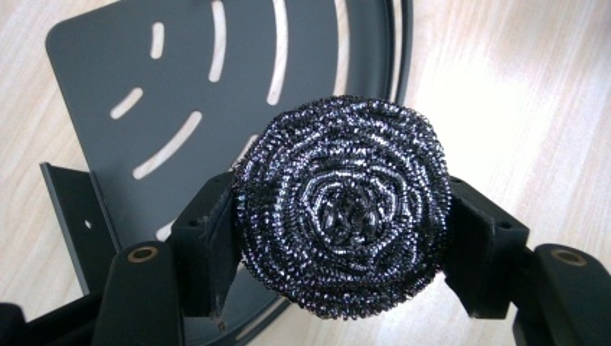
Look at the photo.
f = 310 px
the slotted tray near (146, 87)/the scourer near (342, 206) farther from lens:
slotted tray
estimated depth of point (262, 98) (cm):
19.9
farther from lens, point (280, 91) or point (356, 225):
point (280, 91)
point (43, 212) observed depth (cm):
18.8
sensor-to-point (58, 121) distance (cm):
19.4
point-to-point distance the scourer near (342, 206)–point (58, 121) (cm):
21.2
